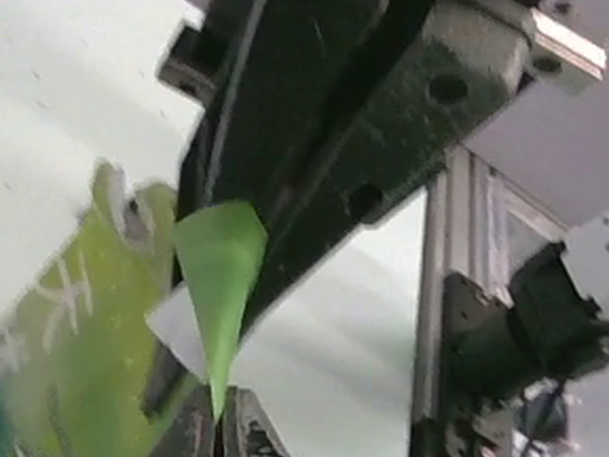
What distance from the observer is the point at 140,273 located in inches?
9.14

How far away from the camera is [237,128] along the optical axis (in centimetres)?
18.2

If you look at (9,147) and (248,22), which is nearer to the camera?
(248,22)

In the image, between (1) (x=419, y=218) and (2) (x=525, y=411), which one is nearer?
(2) (x=525, y=411)

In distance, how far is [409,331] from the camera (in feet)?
2.214

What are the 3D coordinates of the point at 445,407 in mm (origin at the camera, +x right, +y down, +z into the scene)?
(106, 137, 631)

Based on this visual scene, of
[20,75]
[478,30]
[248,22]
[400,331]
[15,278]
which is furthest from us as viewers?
[400,331]

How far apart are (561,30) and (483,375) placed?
503 millimetres

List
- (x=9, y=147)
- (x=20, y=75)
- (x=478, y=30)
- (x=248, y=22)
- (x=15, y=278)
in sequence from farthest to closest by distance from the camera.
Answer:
(x=20, y=75), (x=9, y=147), (x=15, y=278), (x=248, y=22), (x=478, y=30)

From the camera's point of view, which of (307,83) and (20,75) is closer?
(307,83)

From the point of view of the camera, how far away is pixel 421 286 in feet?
2.372

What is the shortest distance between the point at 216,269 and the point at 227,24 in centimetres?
5.9

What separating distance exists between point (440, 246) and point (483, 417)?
182 mm

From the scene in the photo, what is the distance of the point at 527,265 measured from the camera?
2.014 feet

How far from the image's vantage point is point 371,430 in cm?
58.3

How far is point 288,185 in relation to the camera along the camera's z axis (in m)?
0.189

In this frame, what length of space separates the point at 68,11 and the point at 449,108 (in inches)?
21.73

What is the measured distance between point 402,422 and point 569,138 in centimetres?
42.4

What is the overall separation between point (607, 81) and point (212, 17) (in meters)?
0.732

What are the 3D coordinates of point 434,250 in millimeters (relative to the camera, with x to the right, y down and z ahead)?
(116, 22, 762)

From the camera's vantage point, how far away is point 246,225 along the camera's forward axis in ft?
0.616

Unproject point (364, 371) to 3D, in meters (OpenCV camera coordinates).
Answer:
(0.044, 0.107, 0.614)

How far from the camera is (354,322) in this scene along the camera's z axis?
2.097 ft
